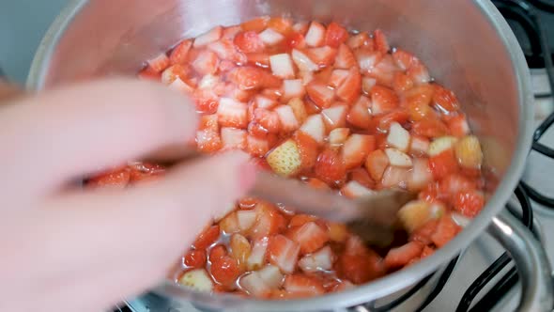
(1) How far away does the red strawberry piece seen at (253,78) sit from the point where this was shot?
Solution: 41.2 centimetres
